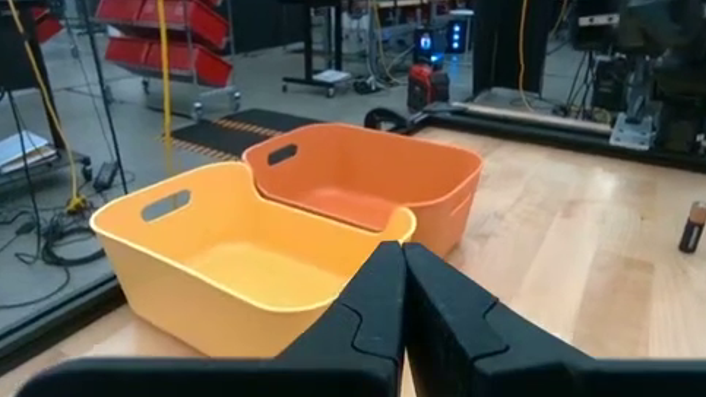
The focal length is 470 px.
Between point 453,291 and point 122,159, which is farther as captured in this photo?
point 122,159

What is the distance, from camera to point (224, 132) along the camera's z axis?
11.465 feet

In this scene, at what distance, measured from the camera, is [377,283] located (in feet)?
0.264

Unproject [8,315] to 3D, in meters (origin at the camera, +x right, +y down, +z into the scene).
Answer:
(-1.164, 0.396, 1.632)

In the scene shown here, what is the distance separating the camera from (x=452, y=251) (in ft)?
1.434

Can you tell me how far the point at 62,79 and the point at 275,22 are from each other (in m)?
2.080

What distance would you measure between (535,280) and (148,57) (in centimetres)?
423.2

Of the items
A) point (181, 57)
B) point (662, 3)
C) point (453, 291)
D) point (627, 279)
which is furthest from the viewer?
point (181, 57)

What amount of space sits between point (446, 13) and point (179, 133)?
10.107ft

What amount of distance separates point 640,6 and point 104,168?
2.902 metres

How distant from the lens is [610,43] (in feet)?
1.687

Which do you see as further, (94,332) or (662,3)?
(662,3)

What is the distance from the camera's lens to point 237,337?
0.269 meters

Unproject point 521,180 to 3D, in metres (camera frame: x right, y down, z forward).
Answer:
(0.212, -0.023, 0.589)

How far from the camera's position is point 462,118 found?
0.784 metres

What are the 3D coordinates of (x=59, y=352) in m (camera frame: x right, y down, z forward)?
(-0.195, 0.102, 0.321)

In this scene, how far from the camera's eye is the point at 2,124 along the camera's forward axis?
294.7 cm

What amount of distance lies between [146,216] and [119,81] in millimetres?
4992

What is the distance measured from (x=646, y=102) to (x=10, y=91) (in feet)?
10.596

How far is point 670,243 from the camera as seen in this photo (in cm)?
44.7

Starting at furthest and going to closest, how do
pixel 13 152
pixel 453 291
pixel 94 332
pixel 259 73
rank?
pixel 259 73, pixel 13 152, pixel 94 332, pixel 453 291

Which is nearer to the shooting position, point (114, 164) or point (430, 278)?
point (430, 278)

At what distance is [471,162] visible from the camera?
0.449 m
